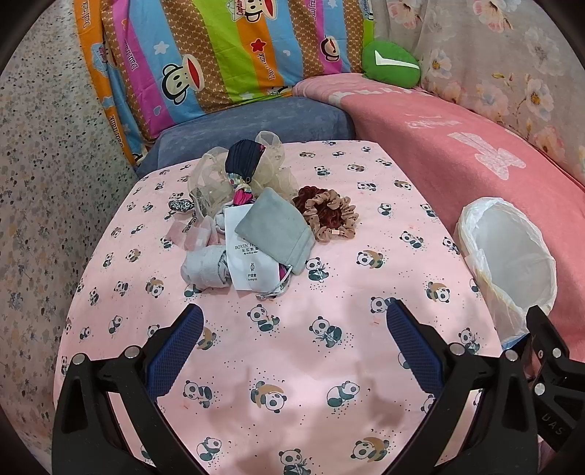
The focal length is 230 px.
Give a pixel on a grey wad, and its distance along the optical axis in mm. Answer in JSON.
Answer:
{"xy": [207, 267], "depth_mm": 244}

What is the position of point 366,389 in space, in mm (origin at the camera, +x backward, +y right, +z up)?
(-173, 71, -148)

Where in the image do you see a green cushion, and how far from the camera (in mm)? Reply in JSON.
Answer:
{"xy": [389, 64], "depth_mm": 883}

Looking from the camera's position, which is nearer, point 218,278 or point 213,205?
point 218,278

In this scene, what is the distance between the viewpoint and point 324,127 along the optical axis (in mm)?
746

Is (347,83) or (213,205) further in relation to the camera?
(347,83)

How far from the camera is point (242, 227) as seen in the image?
260mm

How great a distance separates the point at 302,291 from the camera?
0.258 m

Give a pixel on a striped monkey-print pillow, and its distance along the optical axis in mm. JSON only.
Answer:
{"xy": [227, 55], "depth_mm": 681}

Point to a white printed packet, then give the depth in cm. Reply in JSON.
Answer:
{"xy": [252, 267], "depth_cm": 26.2}

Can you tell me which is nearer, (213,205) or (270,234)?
(270,234)

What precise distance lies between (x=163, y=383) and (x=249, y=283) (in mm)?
197

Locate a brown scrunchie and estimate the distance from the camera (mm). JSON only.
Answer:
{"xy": [325, 216], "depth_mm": 308}

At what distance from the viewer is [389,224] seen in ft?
1.046

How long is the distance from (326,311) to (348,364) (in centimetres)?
6.5

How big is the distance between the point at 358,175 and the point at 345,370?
0.344m

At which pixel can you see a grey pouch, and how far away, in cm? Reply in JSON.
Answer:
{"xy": [278, 228], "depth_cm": 27.2}

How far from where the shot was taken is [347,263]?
0.916 ft

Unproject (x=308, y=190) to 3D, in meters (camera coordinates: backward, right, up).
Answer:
(-0.346, 0.023, 0.073)

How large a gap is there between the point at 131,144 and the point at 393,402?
1.152 metres

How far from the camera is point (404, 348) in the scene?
85mm

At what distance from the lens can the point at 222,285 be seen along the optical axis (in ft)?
0.826

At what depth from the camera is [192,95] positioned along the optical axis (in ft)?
2.475
